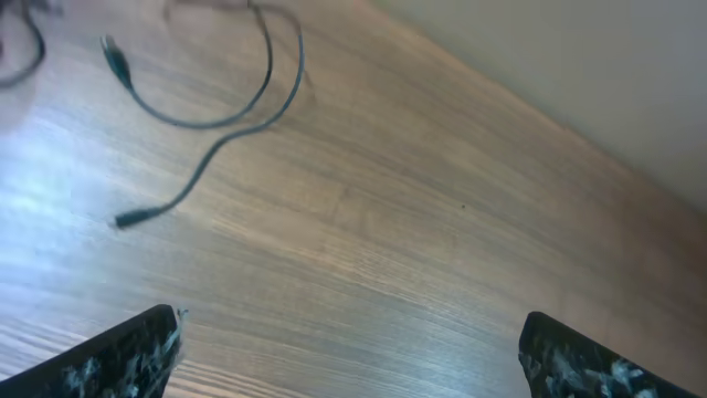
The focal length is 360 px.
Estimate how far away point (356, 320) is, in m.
0.391
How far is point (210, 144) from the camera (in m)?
0.374
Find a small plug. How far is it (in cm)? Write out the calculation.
Pixel: (114, 54)
Edge pixels: (105, 36), (131, 89)
Span in the image = √((131 - 105)² + (89 - 36)²) = 59 px
Physical span ≈ 6.1 cm
Depth = focal length × physical span / span in the image = 360 × 6.1 / 59 = 37.2 cm
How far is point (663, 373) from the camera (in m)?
0.571
